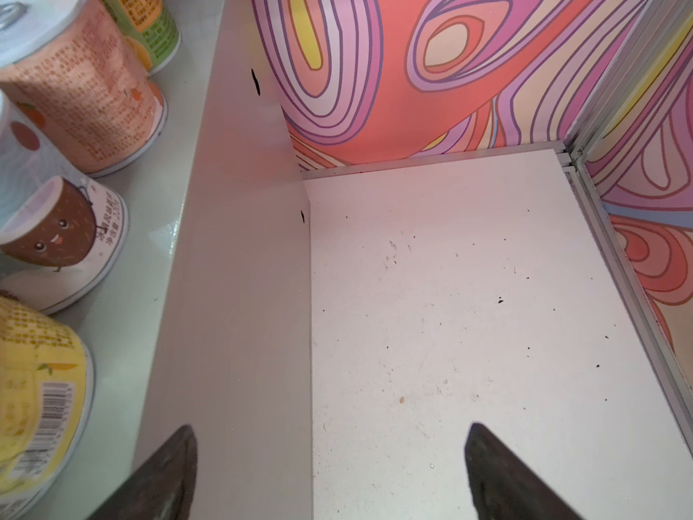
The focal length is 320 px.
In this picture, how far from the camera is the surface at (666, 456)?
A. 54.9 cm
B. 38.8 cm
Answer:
B
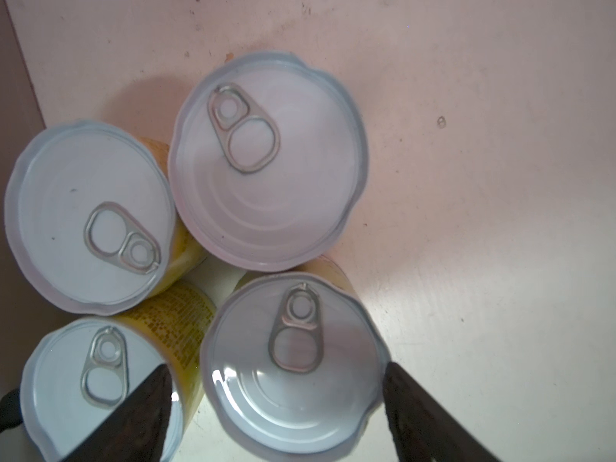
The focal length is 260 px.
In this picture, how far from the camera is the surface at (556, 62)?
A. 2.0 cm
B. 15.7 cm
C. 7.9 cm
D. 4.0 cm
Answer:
B
